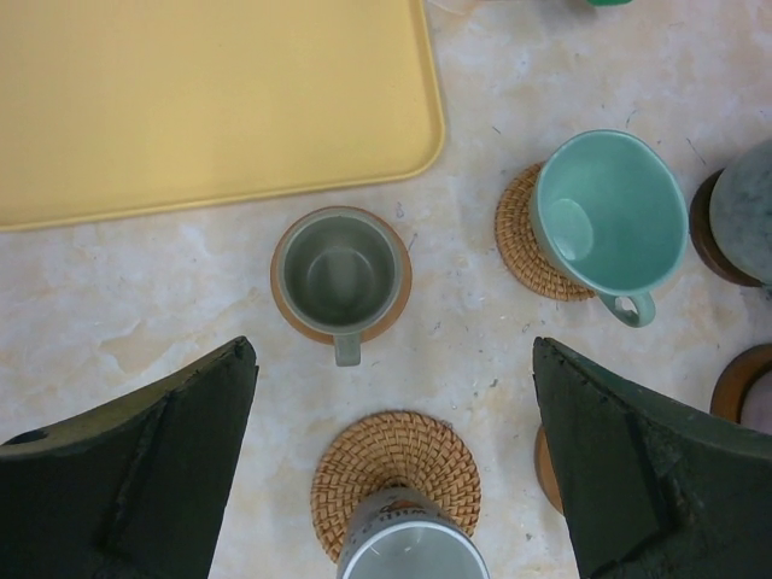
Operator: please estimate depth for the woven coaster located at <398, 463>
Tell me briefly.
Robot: Roughly 11.7 inches.
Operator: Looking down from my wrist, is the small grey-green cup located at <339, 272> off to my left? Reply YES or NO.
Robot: YES
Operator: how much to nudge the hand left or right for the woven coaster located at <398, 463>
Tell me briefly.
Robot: Close to 0.1 inches right.
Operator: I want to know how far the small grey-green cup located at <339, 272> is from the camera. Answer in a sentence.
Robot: It's about 11.7 inches away.
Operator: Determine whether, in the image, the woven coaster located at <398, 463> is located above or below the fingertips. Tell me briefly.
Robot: In the image, the woven coaster located at <398, 463> is below the fingertips.
